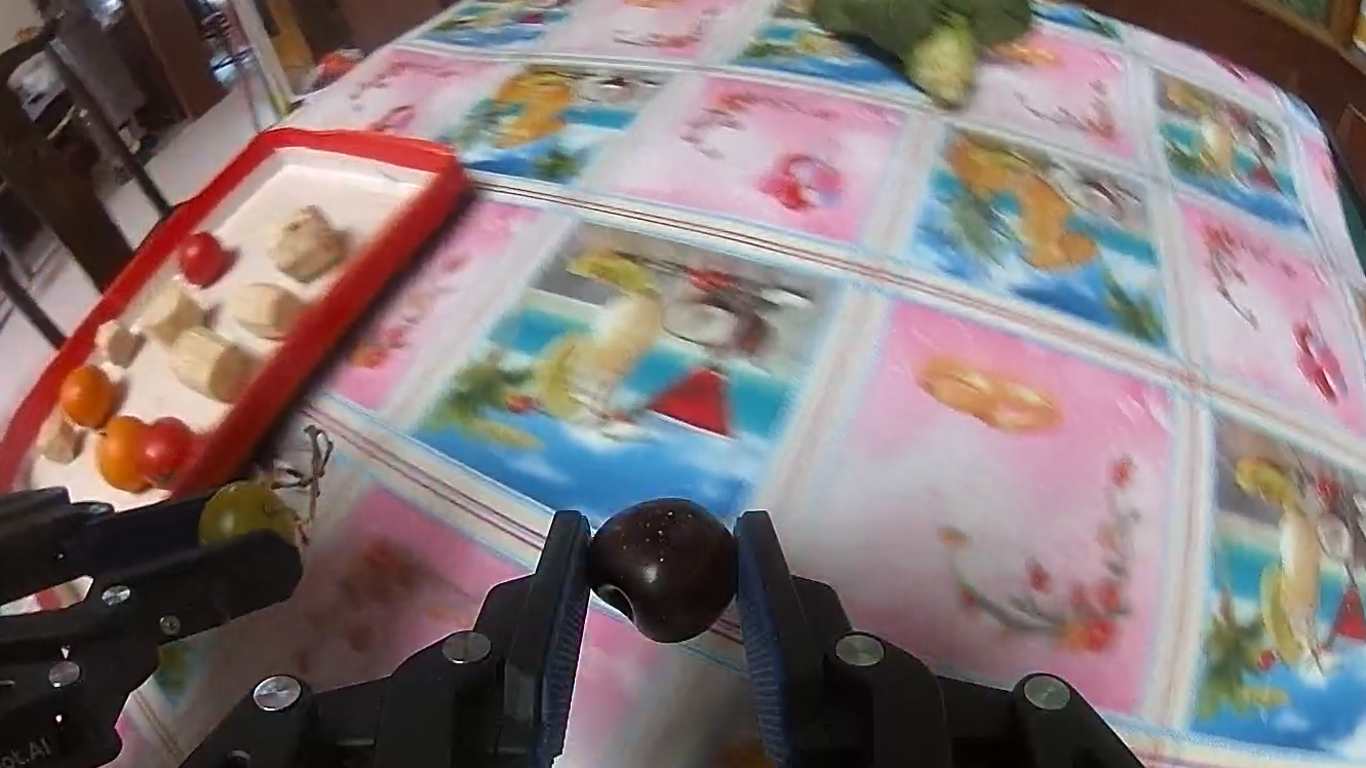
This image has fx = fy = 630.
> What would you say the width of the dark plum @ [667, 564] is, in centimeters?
2.7
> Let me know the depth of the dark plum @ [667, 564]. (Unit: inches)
4.1
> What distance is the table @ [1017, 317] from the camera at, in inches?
8.4
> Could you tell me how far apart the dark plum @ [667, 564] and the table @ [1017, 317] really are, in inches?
7.2
